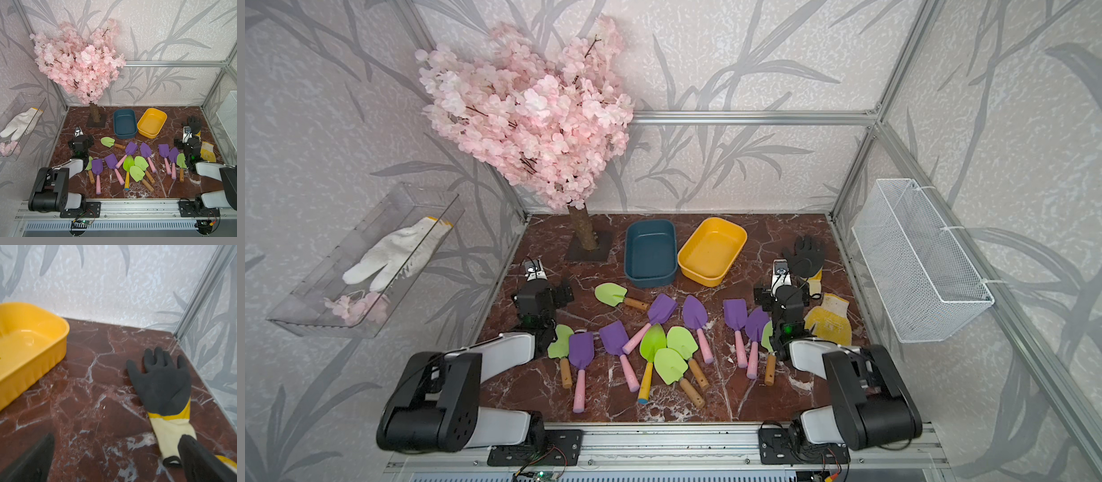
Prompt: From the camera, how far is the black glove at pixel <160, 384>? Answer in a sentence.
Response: The range from the camera to the black glove at pixel <160, 384> is 10.2 inches.

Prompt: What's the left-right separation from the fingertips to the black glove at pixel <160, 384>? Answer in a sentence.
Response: The arm's lateral step to align the jaws with the black glove at pixel <160, 384> is 3.3 inches to the right.

